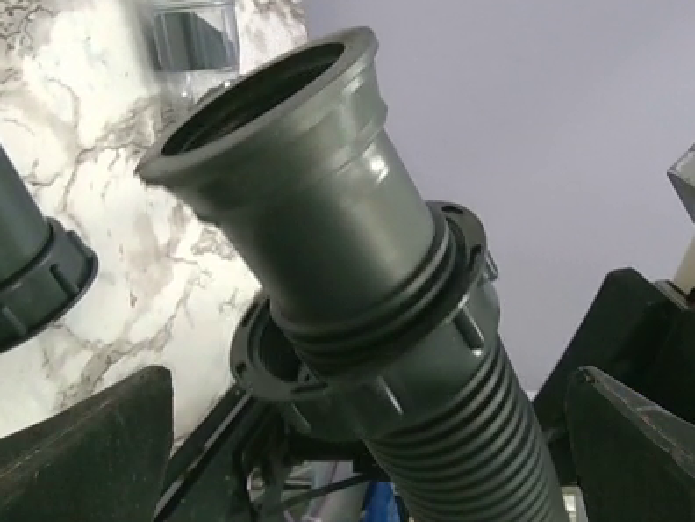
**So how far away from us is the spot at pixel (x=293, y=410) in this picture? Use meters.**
0.166

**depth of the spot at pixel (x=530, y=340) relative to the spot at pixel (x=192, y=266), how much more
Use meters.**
0.356

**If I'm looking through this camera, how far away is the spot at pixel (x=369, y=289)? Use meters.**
0.145

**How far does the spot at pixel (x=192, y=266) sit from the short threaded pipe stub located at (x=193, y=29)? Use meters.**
0.158

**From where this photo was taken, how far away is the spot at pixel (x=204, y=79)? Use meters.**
0.480

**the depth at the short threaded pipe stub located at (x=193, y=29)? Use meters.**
0.445

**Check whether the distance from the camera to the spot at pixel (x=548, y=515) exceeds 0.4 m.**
No.

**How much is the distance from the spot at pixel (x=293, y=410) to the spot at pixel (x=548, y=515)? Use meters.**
0.085

